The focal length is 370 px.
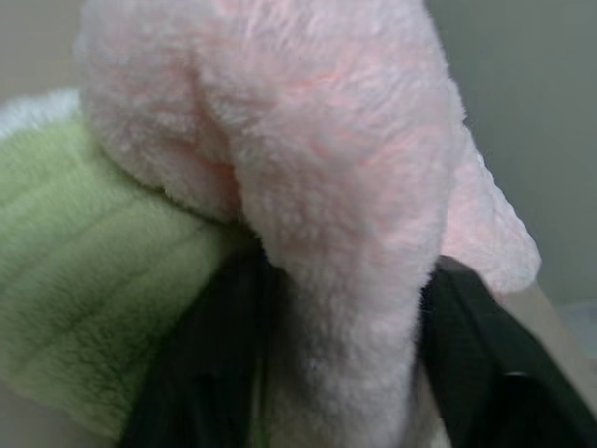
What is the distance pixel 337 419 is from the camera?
0.074 metres

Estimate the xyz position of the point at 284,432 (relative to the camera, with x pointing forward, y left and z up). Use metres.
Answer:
(0.082, 0.003, -0.046)

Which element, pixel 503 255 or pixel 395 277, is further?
pixel 503 255

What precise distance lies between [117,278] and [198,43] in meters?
0.051

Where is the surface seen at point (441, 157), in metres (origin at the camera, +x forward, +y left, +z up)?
(0.069, -0.027, 0.013)

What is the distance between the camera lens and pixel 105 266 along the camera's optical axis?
0.259 ft

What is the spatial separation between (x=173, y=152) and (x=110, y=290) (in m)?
0.032

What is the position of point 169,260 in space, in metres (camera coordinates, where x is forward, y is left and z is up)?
(0.083, 0.029, -0.008)

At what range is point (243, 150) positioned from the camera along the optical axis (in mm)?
60

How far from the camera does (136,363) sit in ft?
0.246

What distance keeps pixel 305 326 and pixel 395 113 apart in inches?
1.63

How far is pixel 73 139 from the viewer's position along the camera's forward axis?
85mm

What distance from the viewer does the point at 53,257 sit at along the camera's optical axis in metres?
0.076

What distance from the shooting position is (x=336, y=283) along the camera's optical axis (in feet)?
0.210

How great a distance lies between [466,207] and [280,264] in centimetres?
7.3

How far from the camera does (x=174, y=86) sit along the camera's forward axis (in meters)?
0.061

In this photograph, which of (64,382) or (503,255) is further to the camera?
(503,255)

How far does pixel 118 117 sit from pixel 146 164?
1.1cm

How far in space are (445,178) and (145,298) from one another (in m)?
0.067

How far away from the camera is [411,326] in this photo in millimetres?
72

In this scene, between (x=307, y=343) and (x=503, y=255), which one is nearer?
(x=307, y=343)
